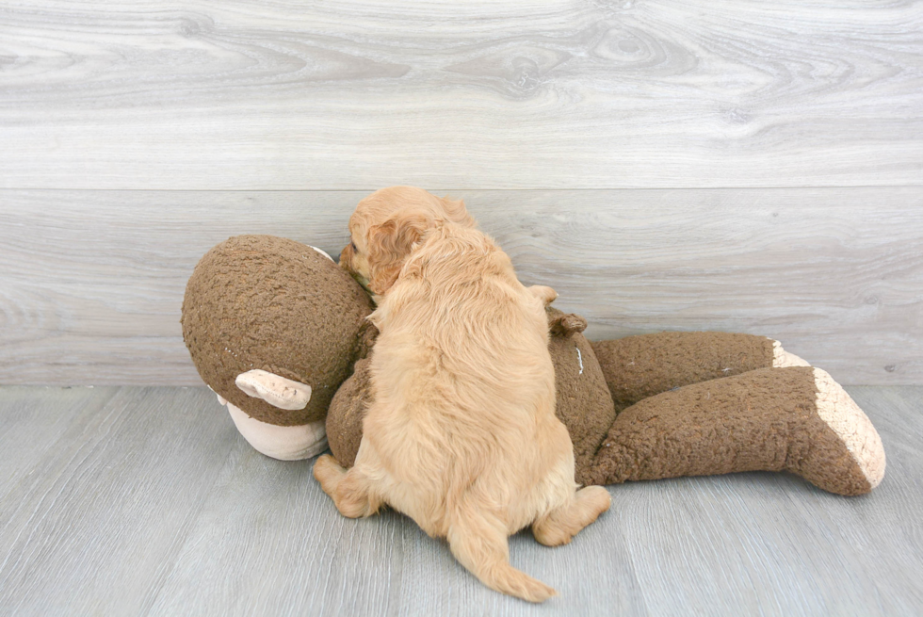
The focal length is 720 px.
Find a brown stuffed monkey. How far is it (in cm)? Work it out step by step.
Position in the image: (601, 386)
Edges: (182, 320), (879, 438)
Size in the image = √((879 - 182)² + (438 - 320)²) = 707 px
Actual size ≈ 49.0 cm
Depth = focal length × actual size / size in the image = 720 × 49.0 / 707 = 49.9 cm
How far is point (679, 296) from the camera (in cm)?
60.4
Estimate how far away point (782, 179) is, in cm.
56.6
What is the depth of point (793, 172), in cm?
56.5
